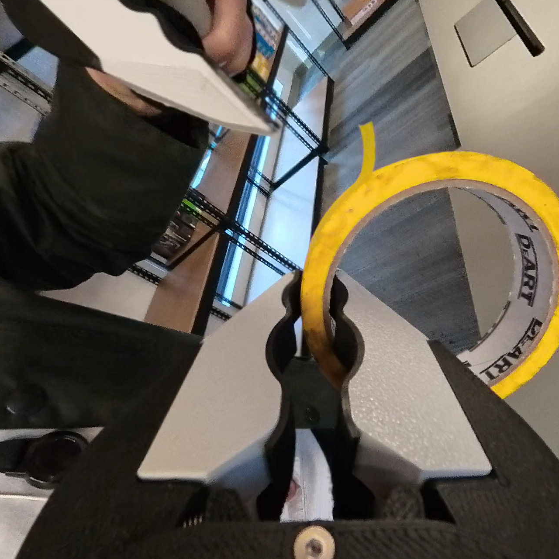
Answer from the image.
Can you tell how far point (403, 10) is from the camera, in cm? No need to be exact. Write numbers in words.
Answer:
Three hundred twenty centimetres
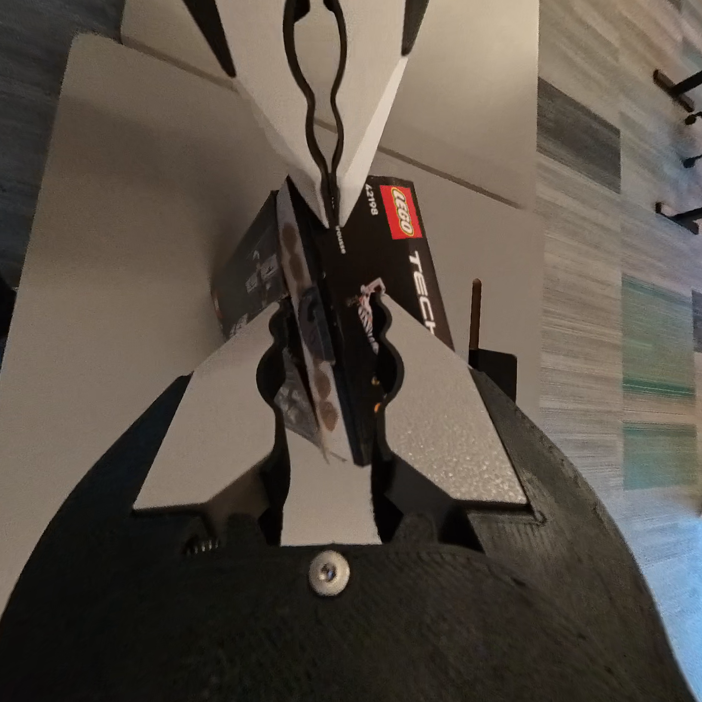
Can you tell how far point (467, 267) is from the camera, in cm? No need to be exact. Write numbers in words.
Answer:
Fifty-eight centimetres
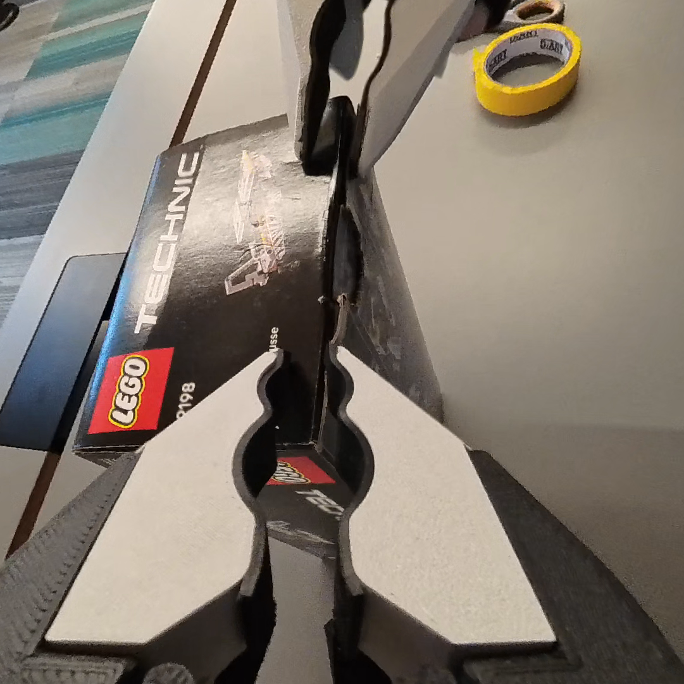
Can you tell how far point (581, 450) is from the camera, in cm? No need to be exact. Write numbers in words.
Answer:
Thirty-seven centimetres
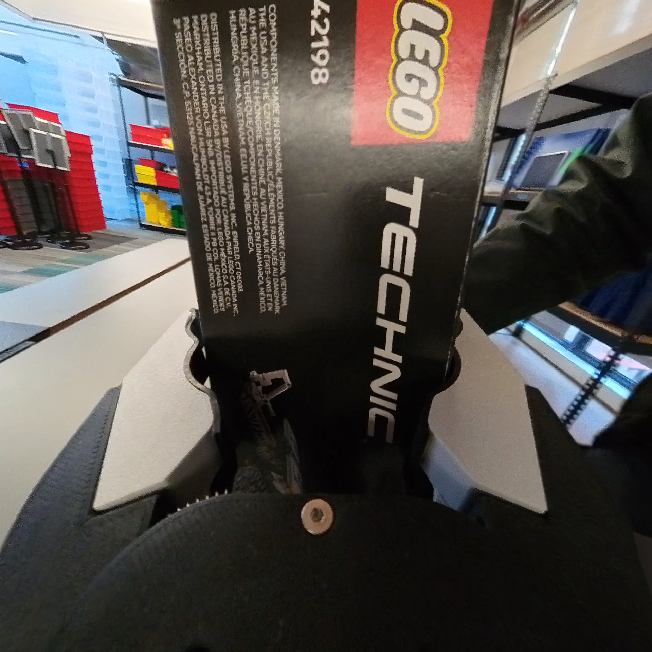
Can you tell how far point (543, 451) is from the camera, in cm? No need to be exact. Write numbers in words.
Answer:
Six centimetres
